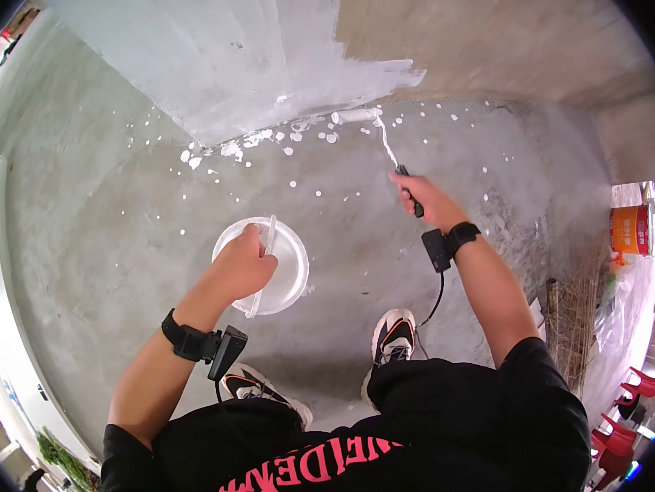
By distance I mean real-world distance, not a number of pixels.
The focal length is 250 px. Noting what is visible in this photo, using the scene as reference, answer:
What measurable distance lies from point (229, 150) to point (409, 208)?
43.6cm

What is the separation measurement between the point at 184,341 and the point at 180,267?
39.6 centimetres

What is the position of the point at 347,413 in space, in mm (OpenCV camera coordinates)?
(63, 489, 618)

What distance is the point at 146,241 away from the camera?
1.777 feet

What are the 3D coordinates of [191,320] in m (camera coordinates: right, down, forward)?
(-0.141, 0.078, 0.227)

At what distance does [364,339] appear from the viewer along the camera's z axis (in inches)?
23.67

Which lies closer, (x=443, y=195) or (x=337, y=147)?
(x=443, y=195)

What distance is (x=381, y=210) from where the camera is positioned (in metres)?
0.591

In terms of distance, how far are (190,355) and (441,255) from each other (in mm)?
385

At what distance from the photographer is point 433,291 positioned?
610 millimetres

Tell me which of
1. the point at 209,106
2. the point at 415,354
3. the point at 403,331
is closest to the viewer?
the point at 209,106

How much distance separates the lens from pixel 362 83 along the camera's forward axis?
0.464 m

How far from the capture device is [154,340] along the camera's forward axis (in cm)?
21.8

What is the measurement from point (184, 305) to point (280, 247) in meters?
0.321

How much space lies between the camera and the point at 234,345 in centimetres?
26.1

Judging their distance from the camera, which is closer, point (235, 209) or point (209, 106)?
point (209, 106)

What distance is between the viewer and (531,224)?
639mm

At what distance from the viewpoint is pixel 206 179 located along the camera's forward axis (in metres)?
0.554

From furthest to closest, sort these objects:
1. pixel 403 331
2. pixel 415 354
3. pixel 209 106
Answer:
pixel 415 354 > pixel 403 331 > pixel 209 106

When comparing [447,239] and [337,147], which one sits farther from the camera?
[337,147]

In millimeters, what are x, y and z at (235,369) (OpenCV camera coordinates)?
(-225, 304, 539)

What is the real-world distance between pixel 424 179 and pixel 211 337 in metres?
0.437

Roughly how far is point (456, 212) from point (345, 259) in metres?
0.280
